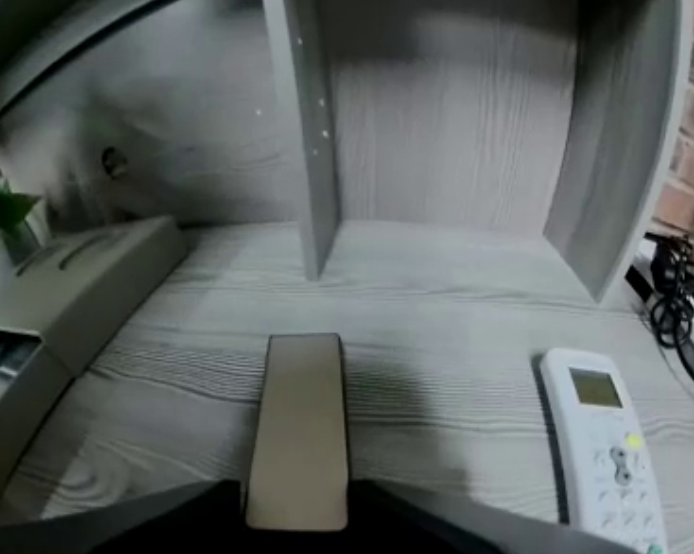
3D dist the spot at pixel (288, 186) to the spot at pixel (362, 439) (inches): 11.5
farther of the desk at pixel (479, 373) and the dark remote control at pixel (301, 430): desk
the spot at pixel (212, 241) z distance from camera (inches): 13.0
